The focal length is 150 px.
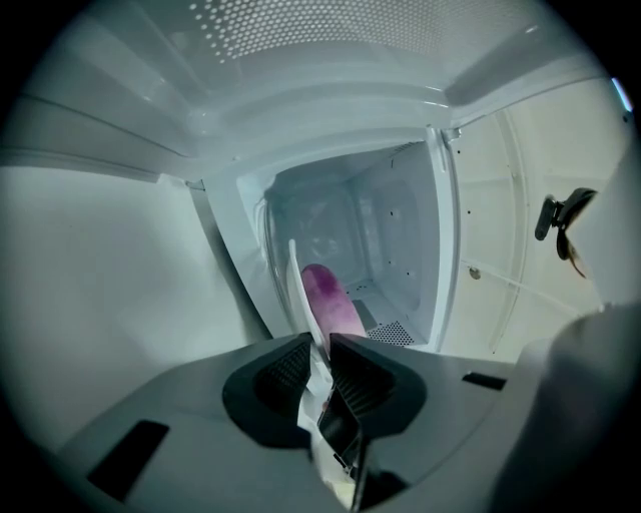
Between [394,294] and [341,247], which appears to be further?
[341,247]

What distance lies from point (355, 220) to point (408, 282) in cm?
19.6

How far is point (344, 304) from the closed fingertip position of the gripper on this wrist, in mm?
40

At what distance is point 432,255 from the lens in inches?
6.12

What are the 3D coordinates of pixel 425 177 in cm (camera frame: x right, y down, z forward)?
(10.6, -8.1, 12.6)

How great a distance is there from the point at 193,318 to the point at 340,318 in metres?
0.122

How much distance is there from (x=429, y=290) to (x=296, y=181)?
29.8 centimetres

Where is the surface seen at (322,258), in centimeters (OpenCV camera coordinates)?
(0.2, 0.4, 39.8)

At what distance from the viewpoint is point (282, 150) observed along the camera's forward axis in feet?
0.295

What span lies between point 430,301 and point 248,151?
0.255 m

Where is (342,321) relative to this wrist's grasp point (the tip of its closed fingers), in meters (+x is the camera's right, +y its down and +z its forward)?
(0.012, 0.010, 0.029)

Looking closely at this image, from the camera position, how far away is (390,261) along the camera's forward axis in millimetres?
314

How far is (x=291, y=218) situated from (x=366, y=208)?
0.176 m

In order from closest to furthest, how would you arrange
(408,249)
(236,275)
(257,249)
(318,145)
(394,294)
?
(318,145), (257,249), (236,275), (408,249), (394,294)

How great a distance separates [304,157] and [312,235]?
27.3cm

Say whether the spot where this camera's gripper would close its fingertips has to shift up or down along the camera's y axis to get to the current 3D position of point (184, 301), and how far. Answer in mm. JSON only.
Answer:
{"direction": "up", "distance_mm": 23}

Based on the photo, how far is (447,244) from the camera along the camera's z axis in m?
0.139

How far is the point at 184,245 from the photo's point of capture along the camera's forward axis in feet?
0.299

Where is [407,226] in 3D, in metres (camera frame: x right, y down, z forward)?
(0.131, -0.045, 0.210)

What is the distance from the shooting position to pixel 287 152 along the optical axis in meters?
0.094

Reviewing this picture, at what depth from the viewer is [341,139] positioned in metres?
0.094

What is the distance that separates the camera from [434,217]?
135 mm

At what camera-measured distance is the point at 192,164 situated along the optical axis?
0.202 ft

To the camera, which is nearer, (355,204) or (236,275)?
(236,275)

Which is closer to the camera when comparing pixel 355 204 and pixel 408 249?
pixel 408 249

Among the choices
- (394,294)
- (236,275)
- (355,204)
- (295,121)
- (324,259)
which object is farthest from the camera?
(324,259)

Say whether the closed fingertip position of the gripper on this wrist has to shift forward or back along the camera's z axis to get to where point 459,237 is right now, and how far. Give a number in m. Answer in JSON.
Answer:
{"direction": "forward", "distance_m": 0.027}
